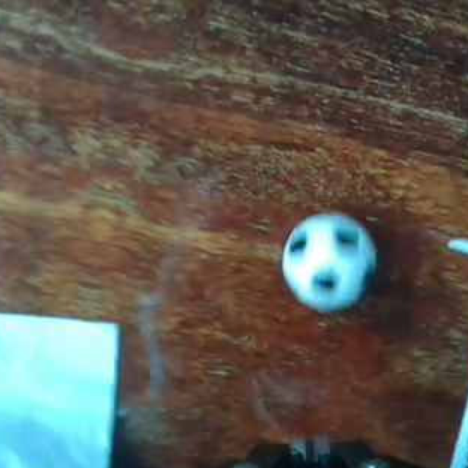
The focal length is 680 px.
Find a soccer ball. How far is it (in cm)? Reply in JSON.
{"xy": [329, 248], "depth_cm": 24.2}
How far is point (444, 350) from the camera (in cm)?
28.9
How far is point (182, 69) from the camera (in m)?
0.259
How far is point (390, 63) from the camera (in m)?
0.271
